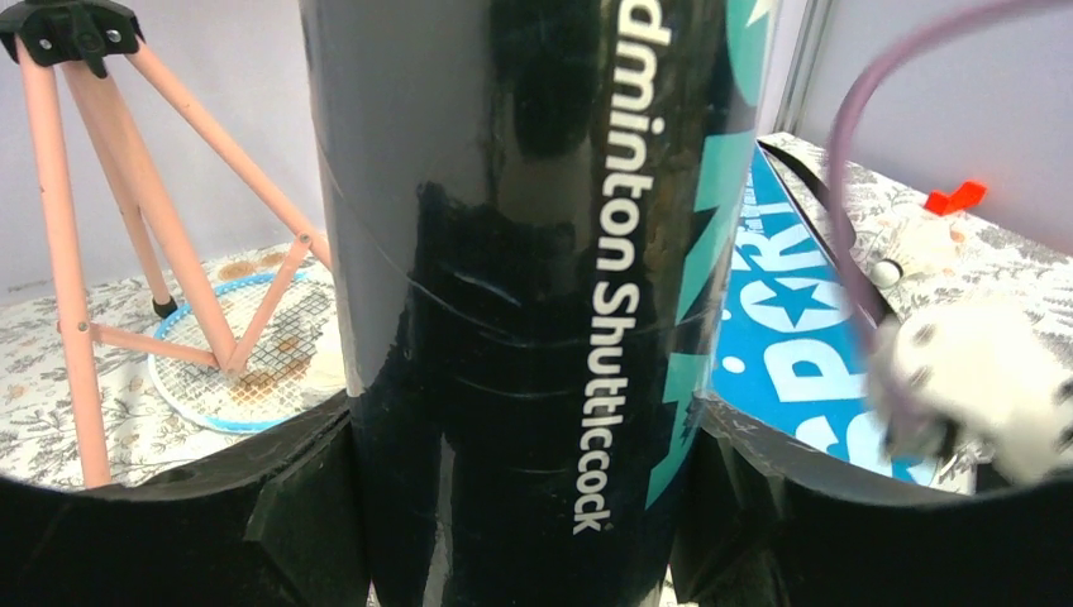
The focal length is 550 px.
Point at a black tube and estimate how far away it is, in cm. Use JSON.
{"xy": [519, 116], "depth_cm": 5.5}
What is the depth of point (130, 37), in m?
0.30
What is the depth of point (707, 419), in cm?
10.4
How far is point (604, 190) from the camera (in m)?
0.06
